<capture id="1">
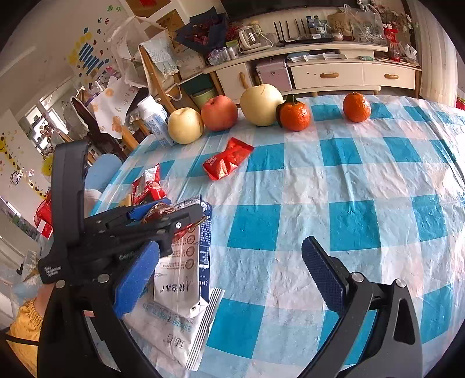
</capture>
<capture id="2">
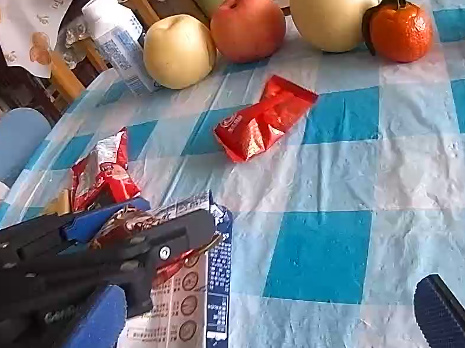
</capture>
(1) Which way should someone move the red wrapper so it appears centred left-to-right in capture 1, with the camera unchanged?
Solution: right
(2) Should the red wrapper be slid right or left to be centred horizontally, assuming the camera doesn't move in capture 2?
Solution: right
